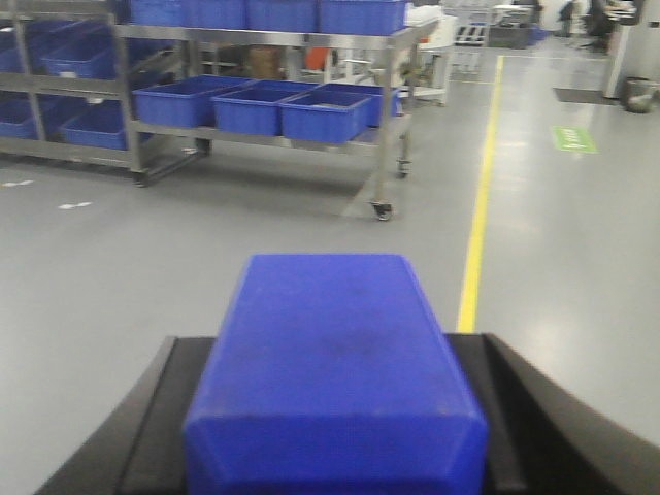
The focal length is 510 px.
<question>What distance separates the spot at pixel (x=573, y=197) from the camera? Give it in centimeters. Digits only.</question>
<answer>277.8</answer>
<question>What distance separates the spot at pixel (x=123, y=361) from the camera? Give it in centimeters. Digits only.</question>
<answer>154.7</answer>
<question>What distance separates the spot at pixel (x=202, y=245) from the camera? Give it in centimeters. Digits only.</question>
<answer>223.7</answer>
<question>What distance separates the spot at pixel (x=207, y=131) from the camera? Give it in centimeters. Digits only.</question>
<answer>256.7</answer>
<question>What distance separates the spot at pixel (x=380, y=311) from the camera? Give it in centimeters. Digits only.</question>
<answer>9.9</answer>
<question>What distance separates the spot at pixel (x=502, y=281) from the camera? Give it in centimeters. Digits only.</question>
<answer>200.1</answer>
